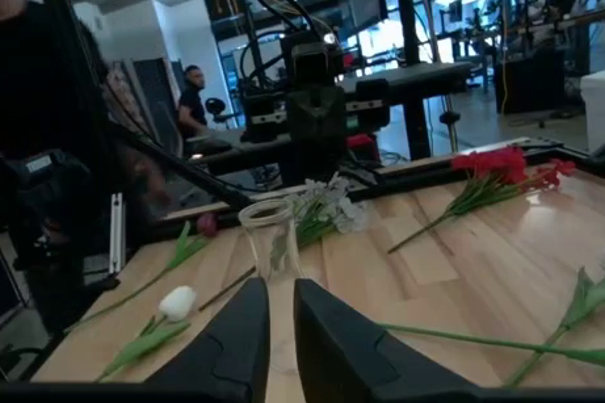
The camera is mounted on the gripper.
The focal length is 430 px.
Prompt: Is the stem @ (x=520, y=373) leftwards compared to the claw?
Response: No

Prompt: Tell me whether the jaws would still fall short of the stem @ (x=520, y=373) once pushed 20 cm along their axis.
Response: No

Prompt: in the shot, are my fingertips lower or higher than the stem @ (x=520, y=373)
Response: Higher

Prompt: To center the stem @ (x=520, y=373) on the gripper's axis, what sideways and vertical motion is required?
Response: Right 18.7 cm / down 15.1 cm

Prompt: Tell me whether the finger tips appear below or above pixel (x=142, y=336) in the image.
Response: Above

